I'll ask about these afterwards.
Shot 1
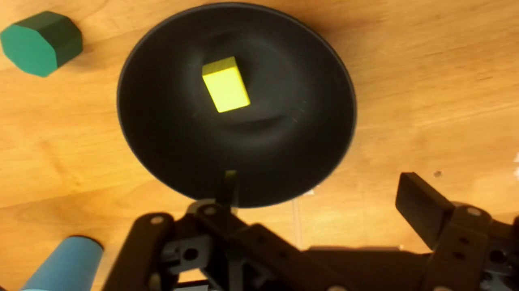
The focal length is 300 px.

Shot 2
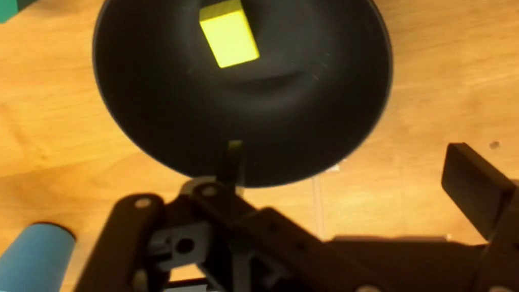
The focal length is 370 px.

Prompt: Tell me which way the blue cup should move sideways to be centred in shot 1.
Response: right

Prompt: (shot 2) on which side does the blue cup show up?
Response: left

